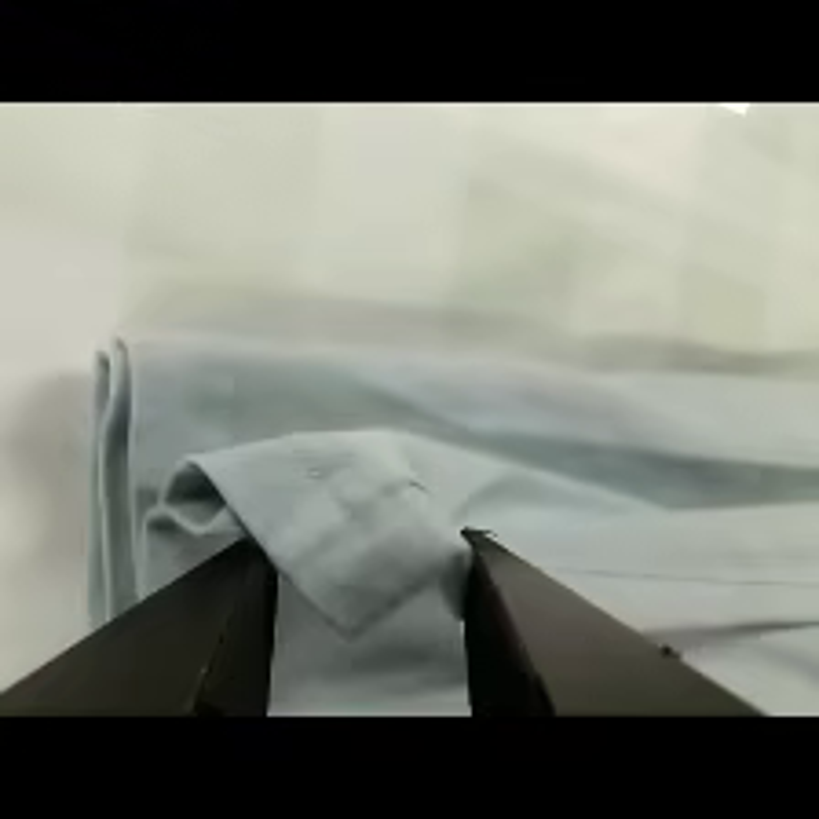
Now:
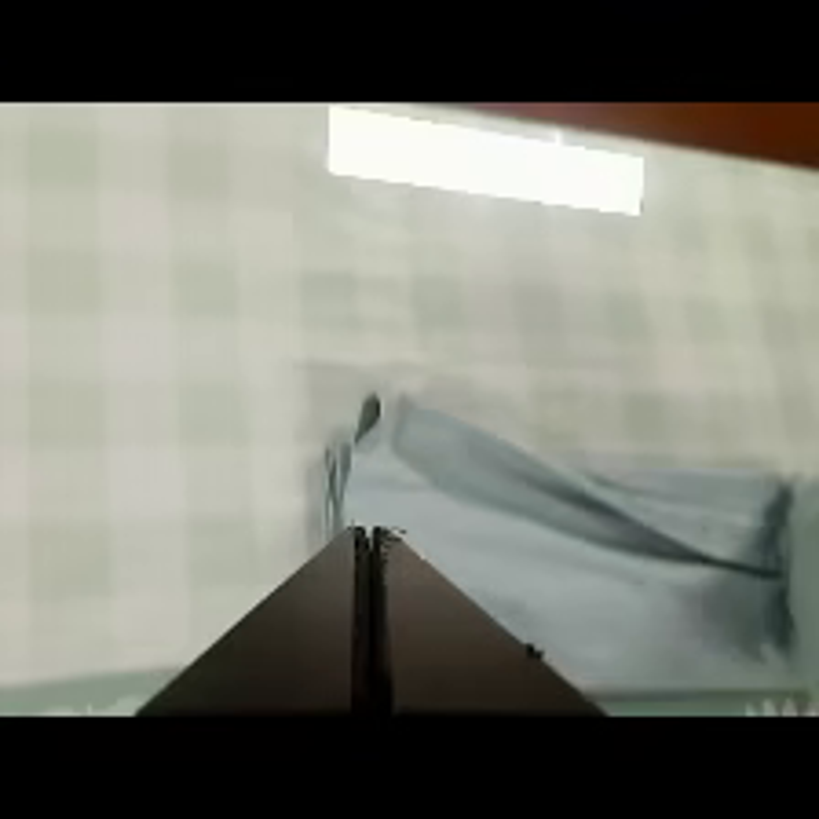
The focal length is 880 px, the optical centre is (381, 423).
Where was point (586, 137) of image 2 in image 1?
out of view
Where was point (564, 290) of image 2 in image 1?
out of view
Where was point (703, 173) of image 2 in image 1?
out of view
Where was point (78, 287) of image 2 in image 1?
out of view
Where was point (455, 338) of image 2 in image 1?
out of view
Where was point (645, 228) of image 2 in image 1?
out of view
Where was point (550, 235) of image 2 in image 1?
out of view
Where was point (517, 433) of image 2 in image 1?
out of view
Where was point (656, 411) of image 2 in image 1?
out of view
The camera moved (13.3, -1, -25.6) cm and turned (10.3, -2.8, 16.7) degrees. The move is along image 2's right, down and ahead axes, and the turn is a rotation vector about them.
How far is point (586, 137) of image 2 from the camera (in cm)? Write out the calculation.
Match in image 1: out of view, so can't triangulate
Depth by eye ≈ 66.9 cm
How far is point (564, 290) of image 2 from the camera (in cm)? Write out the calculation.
Match in image 1: out of view, so can't triangulate
Depth by eye ≈ 61.9 cm
